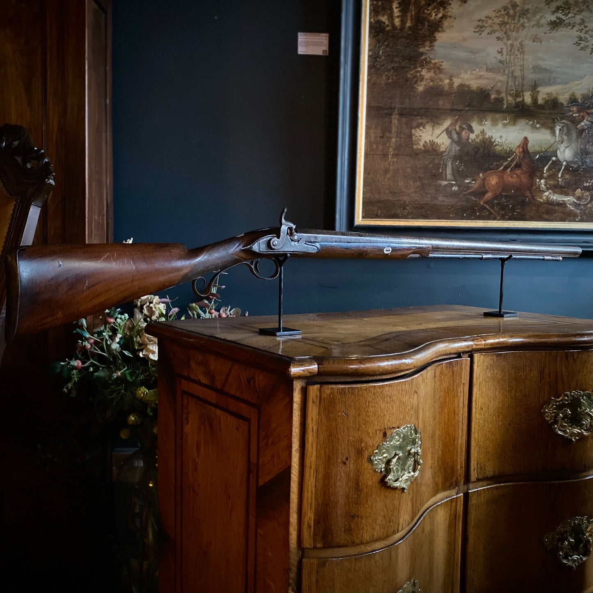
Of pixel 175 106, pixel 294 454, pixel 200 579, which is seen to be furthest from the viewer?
pixel 175 106

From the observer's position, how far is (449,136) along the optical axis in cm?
249

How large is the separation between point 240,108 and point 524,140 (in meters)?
1.28

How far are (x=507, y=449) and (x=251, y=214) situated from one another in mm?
1487

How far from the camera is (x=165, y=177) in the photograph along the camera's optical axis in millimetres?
2439

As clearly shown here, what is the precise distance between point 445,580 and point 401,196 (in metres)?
1.60

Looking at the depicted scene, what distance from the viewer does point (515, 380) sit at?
1.43m

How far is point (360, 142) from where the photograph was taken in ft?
8.02

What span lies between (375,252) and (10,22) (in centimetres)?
155

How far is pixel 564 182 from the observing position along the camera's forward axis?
2547 millimetres

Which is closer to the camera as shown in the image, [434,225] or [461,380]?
[461,380]

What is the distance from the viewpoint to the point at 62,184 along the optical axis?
202cm

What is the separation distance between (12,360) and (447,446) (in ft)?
5.16

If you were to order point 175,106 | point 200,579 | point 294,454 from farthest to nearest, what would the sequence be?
point 175,106, point 200,579, point 294,454

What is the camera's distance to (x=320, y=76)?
2.45m

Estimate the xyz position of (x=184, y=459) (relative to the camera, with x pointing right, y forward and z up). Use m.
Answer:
(-0.28, 1.37, -0.40)

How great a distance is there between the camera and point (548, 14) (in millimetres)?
2473

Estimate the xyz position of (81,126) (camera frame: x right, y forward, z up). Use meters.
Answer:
(-0.77, 2.00, 0.61)

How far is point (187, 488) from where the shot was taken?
1.36 m

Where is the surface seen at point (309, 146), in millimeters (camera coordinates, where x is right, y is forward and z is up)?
(58, 2475, 666)

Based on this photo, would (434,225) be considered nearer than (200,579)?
No

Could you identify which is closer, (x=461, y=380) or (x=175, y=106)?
(x=461, y=380)

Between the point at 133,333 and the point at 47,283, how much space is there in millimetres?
989
